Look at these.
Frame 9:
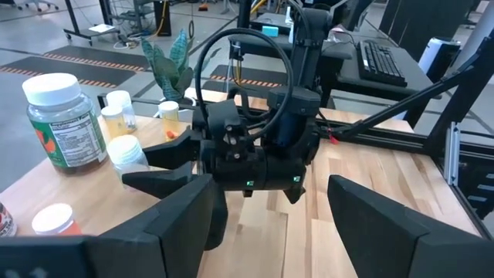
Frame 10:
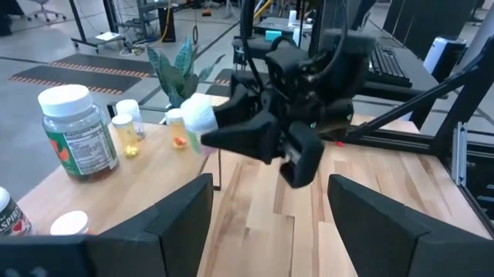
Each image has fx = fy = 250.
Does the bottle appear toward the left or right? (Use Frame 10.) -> left
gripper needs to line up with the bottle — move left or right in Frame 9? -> left
